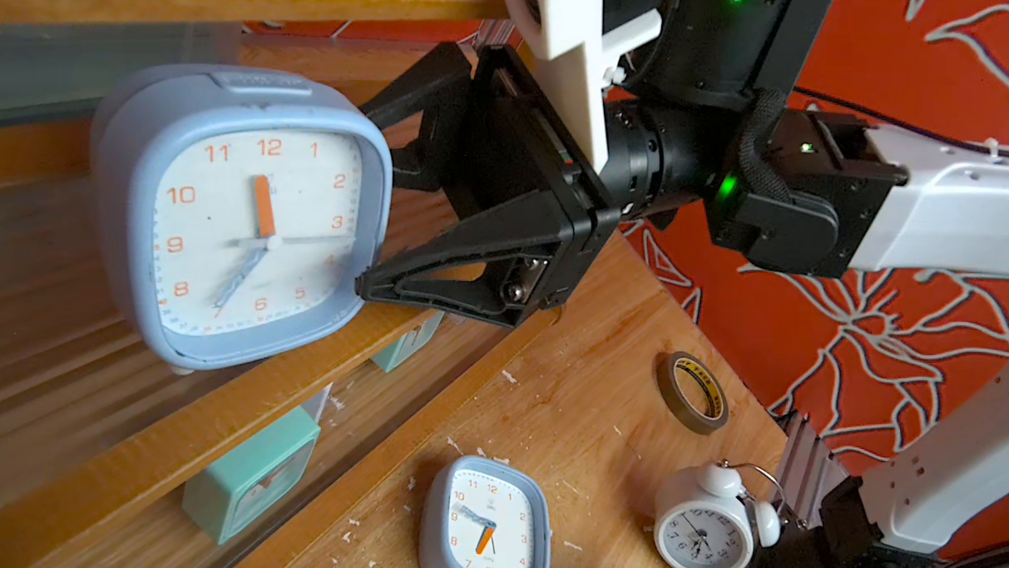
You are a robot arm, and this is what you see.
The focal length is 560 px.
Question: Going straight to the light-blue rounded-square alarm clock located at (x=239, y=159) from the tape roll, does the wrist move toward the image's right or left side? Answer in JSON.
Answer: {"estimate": "left"}

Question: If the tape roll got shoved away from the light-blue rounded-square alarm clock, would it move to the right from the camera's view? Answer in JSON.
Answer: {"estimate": "yes"}

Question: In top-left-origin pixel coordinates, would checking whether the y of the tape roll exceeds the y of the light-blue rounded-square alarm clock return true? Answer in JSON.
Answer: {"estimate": "yes"}

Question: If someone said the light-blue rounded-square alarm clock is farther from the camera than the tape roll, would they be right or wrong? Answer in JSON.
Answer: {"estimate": "wrong"}

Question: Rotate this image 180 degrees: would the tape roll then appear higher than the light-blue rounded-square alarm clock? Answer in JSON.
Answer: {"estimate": "yes"}

